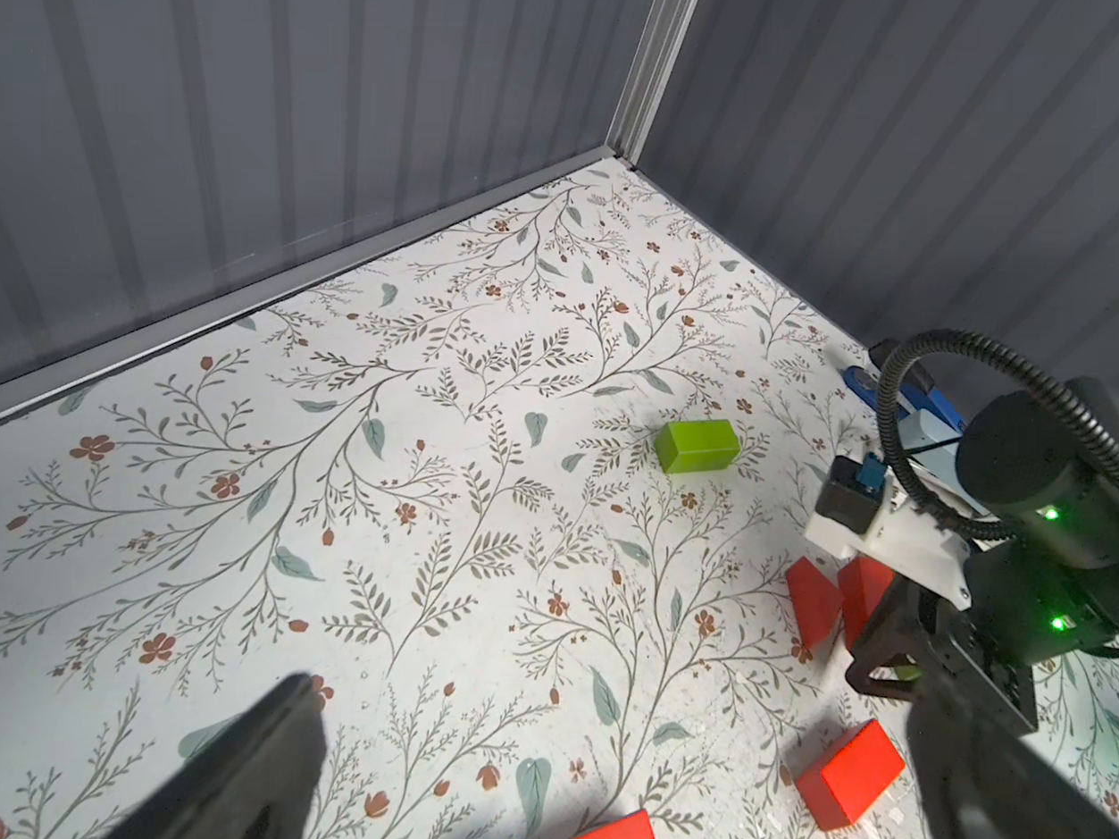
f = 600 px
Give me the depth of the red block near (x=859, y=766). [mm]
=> 359 millimeters
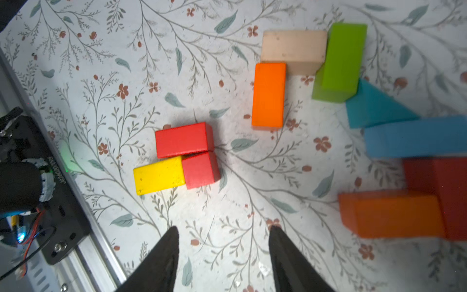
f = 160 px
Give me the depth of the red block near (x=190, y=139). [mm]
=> 169 millimeters
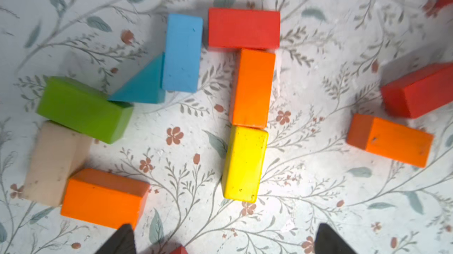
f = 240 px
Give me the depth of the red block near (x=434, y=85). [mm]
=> 207 millimeters
